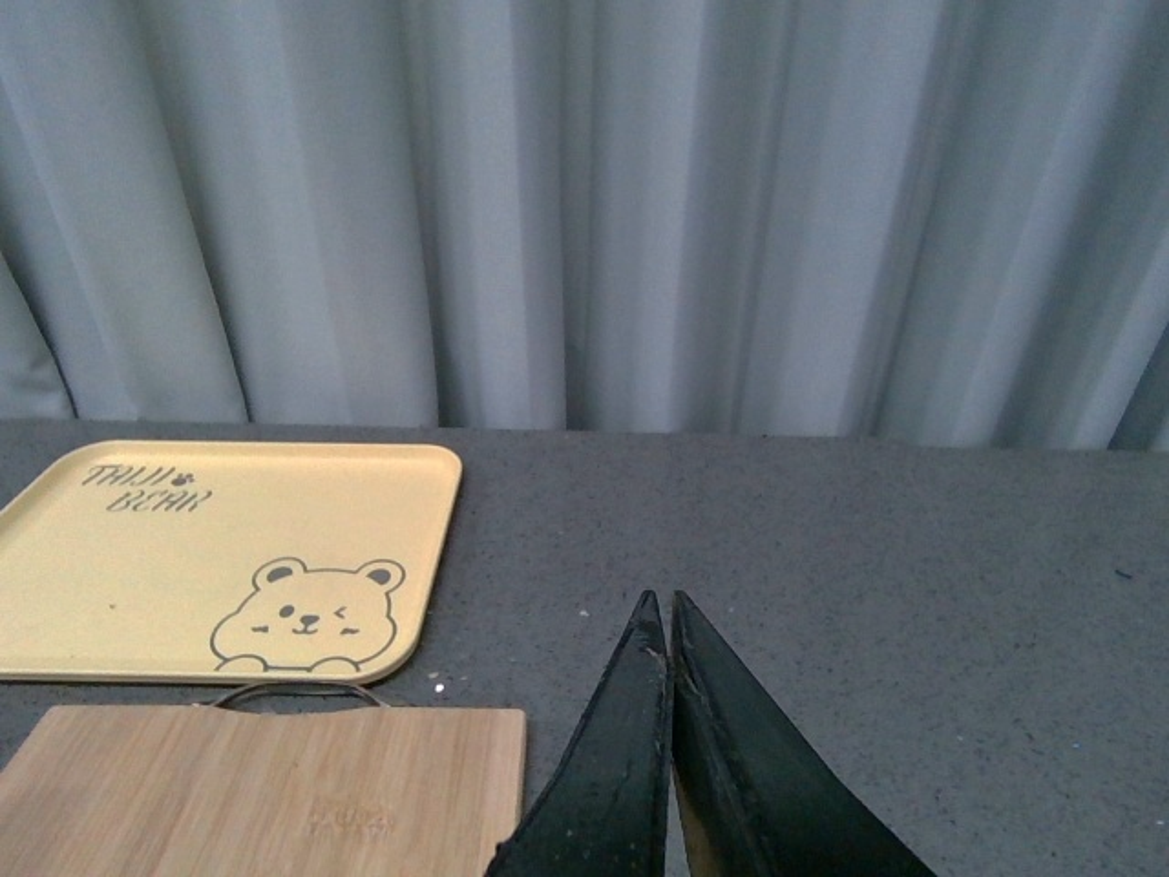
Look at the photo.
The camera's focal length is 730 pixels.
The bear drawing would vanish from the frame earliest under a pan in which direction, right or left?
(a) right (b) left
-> a
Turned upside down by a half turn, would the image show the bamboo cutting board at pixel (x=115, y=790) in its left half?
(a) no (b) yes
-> a
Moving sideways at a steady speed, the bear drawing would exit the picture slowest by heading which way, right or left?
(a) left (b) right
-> b
